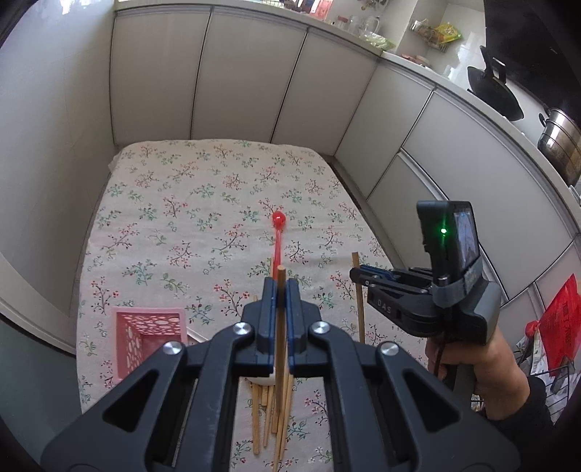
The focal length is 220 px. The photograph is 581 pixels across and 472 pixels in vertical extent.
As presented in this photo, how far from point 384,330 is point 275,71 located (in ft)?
3.143

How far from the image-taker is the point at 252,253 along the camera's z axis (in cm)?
36.9

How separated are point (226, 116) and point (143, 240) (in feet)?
2.459

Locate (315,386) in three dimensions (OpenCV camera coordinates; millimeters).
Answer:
(47, 219, 251)

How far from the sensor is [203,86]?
72.2 cm

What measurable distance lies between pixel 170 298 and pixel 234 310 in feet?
0.310

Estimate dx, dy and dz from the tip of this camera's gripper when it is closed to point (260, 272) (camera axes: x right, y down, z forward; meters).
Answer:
(-0.033, 0.034, 0.220)

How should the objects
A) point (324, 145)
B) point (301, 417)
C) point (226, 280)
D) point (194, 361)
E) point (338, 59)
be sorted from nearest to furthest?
point (194, 361) < point (301, 417) < point (226, 280) < point (338, 59) < point (324, 145)

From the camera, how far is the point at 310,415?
21.9 centimetres

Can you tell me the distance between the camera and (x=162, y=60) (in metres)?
0.572

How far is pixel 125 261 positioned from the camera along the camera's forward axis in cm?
28.0

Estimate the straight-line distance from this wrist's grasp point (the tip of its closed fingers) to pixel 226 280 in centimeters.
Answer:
21.3

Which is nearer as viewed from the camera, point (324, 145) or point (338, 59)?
point (338, 59)

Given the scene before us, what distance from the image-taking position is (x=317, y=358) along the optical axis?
7.0 centimetres

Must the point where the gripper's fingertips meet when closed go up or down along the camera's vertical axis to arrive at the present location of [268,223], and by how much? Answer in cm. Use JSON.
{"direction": "up", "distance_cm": 4.5}

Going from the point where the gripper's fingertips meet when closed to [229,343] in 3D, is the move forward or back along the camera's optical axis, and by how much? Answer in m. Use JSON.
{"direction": "back", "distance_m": 0.059}

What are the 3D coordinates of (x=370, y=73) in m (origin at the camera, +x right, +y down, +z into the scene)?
(0.436, -0.762, 0.830)

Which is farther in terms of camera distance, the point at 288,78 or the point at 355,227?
the point at 288,78

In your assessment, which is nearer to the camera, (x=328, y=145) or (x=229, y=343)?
(x=229, y=343)

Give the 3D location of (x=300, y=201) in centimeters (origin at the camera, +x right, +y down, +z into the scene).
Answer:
(4.3, -6.3, 49.6)

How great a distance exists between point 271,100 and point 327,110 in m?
0.295

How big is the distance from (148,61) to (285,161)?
0.692 m

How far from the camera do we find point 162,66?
0.592m

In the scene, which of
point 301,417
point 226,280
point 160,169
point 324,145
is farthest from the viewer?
point 324,145

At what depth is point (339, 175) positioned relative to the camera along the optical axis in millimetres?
1201

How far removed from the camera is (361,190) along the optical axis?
104.3cm

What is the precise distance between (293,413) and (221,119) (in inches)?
39.87
